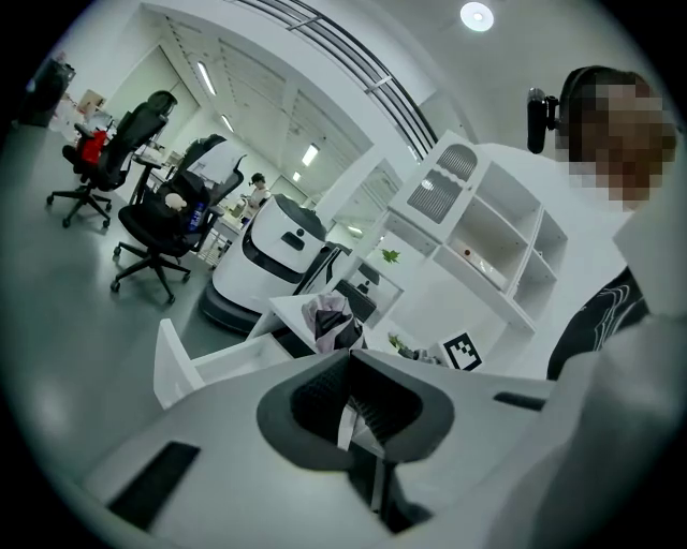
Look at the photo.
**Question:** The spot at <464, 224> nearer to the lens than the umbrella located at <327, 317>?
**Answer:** No

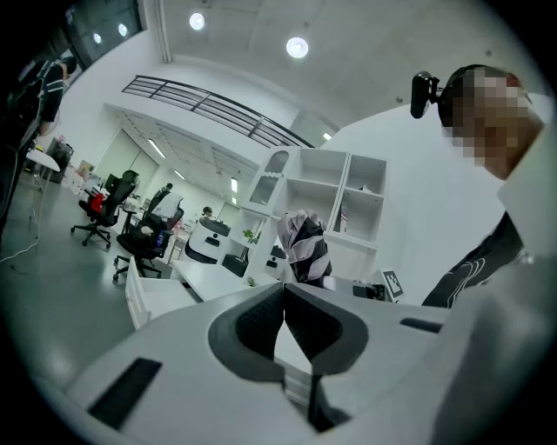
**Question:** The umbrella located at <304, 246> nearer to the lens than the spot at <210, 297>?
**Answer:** Yes

